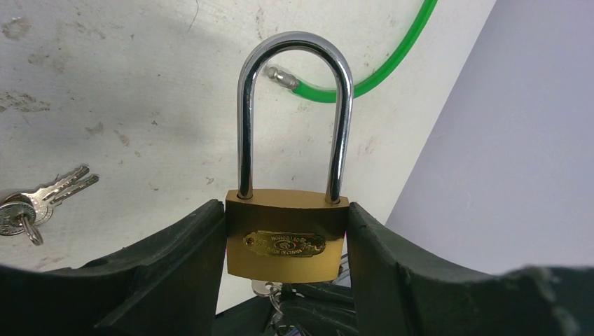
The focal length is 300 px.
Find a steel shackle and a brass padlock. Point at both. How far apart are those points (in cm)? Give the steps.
Steel shackle: pixel (293, 40), depth ≈ 12.6 cm
Brass padlock: pixel (285, 223), depth ≈ 13.7 cm
Difference in the image plane ≈ 7.8 cm
Depth difference = 13.7 - 12.6 = 1.1 cm
Straight-line distance = sqrt(difference in the image plane^2 + depth difference^2) = sqrt(7.8^2 + 1.1^2) = 7.9 cm
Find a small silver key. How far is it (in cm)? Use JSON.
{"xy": [48, 196], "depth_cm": 16.5}
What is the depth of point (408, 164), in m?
0.607
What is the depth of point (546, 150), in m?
0.554
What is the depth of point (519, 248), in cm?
57.9
